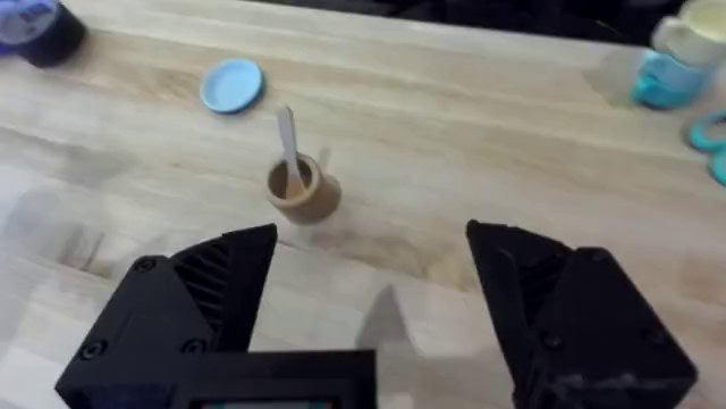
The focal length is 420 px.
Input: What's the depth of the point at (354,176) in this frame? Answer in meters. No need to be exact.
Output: 0.45 meters
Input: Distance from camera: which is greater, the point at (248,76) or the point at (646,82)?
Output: the point at (248,76)
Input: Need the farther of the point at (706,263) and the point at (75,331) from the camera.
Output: the point at (75,331)
